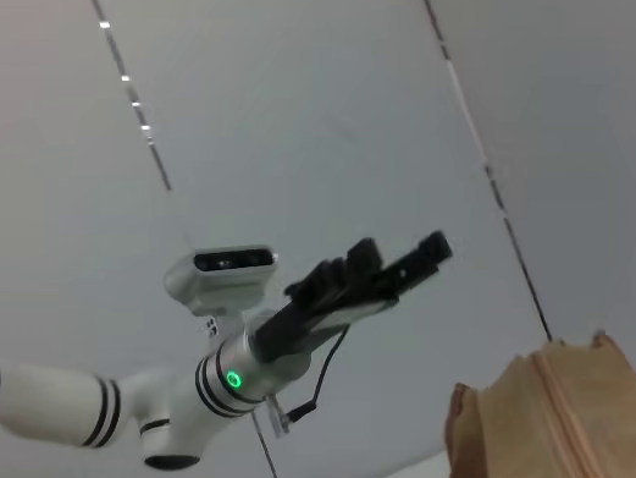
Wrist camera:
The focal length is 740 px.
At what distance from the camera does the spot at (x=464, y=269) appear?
0.978 m.
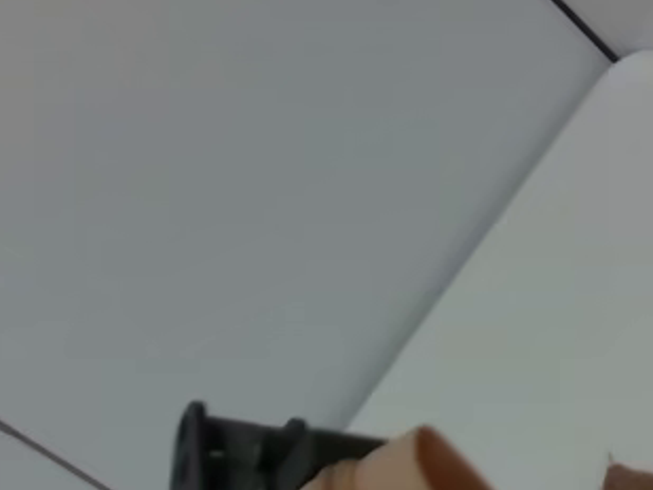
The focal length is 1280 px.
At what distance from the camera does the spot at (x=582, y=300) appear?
0.666 m.
